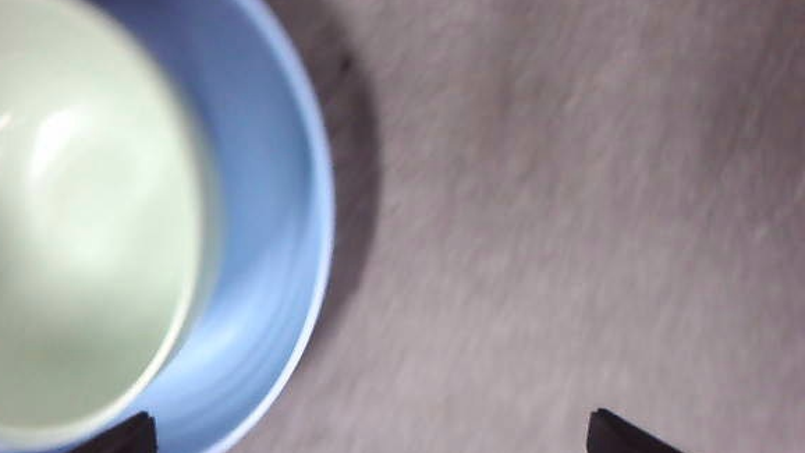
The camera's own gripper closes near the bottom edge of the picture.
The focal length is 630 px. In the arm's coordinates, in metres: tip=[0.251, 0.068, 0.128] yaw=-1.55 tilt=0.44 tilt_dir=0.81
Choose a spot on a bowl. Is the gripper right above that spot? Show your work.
Bowl: pixel (46, 215)
Where the gripper would land: (464, 346)
Error right in the image ≈ -0.167 m
Error up in the image ≈ 0.044 m
Image right, in the arm's axes = (cos(yaw), sin(yaw)) = (cos(-1.55), sin(-1.55)) = (0.021, -1.000)
Image up, in the arm's axes = (-sin(yaw), cos(yaw)) = (1.000, 0.021)
Move = error right × image right + error up × image up = -0.167 × (0.021, -1.000) + 0.044 × (1.000, 0.021) = (0.040, 0.168) m
New position = tip + move = (0.251, 0.068) + (0.040, 0.168) = (0.291, 0.236) m
Length of the move = √(0.040² + 0.168²) = 0.173 m
Lined up (within 0.02 m)? 0.173 ≥ 0.02, so no
